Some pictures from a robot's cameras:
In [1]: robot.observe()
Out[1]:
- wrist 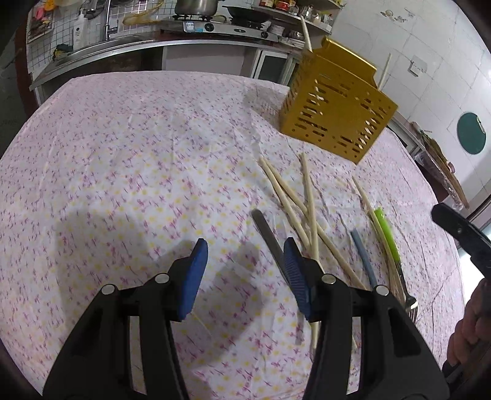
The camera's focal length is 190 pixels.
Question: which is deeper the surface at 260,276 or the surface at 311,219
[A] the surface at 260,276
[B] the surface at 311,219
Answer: B

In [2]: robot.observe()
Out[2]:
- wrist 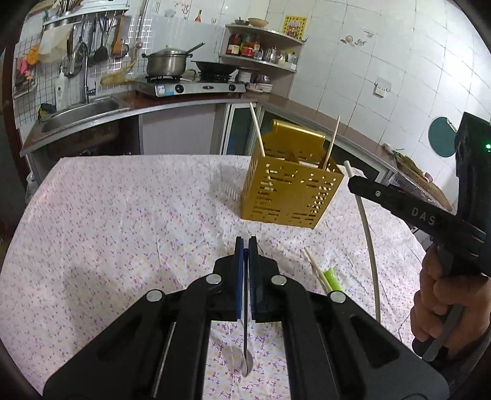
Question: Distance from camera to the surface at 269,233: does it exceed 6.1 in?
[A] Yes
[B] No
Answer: A

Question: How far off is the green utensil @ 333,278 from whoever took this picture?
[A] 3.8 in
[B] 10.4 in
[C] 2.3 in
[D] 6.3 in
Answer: B

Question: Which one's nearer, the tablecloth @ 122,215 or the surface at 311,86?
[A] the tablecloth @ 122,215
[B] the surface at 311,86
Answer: A

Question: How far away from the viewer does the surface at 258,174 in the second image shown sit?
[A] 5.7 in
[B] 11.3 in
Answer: B

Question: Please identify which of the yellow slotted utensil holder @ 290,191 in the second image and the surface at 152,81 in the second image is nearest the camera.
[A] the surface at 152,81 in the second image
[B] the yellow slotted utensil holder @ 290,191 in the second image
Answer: B

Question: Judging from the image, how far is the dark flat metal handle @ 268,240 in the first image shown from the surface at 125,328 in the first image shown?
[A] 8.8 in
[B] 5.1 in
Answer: B

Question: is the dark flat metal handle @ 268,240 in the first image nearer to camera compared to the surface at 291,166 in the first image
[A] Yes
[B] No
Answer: A

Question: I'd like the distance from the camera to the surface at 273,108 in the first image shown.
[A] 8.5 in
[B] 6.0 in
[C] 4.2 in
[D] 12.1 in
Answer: D

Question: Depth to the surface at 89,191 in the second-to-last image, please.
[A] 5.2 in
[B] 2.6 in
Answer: A

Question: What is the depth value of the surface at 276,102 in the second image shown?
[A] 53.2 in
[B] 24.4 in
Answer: A

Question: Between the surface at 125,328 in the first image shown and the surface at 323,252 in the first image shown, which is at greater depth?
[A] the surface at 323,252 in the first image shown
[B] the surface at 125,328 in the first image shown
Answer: A

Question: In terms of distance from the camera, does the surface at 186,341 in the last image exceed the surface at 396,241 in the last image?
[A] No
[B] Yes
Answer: A

